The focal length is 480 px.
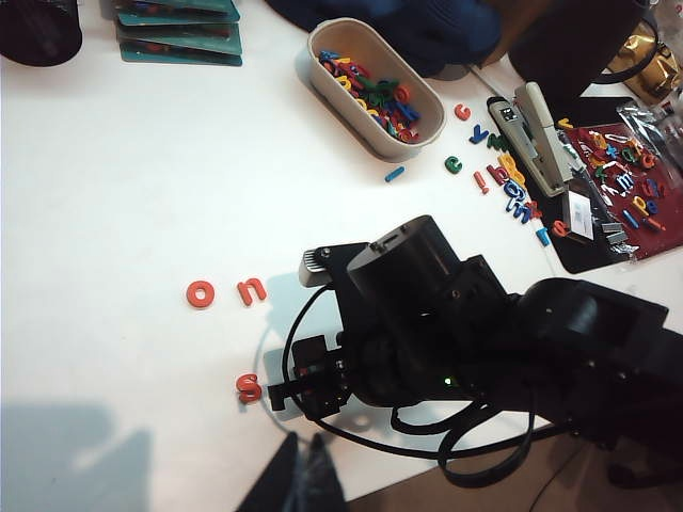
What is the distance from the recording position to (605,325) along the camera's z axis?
22.9cm

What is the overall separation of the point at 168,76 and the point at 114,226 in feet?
0.62

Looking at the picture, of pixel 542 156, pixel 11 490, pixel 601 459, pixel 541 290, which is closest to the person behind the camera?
pixel 541 290

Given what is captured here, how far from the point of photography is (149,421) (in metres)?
0.39

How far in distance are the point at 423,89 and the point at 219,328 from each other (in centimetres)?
38.7

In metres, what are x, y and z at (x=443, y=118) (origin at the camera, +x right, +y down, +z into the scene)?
(0.114, -0.170, 0.596)

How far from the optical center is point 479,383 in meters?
0.26

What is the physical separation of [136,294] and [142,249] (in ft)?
0.14

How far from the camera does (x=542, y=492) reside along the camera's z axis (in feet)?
4.11

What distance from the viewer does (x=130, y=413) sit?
1.270ft

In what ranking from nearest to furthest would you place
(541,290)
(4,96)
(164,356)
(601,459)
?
1. (541,290)
2. (164,356)
3. (4,96)
4. (601,459)

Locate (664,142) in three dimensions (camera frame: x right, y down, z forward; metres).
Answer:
(0.544, -0.200, 0.844)

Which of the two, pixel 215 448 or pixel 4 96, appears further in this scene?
pixel 4 96

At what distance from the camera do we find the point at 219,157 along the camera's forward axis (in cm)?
51.1

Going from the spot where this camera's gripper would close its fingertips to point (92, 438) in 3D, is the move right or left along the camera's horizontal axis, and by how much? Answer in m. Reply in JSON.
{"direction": "left", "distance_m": 0.187}

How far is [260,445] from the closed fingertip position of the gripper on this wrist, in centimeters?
34.8

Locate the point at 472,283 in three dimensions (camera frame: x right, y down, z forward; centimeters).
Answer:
(6.9, 1.5, 27.3)

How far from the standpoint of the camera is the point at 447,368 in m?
0.28

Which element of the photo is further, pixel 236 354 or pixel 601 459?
pixel 601 459

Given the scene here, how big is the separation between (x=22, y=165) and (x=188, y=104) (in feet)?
0.56

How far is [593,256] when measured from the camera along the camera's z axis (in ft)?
2.19

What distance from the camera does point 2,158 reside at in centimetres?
42.8

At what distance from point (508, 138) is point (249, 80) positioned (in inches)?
14.60

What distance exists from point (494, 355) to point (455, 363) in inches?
1.17

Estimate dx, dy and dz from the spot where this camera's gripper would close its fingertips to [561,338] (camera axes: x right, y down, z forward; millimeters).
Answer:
(107, 0, 130)

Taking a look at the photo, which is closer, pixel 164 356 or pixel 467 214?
pixel 164 356

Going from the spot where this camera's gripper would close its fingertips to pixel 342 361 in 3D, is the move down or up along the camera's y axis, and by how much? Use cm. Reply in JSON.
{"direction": "down", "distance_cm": 4.1}
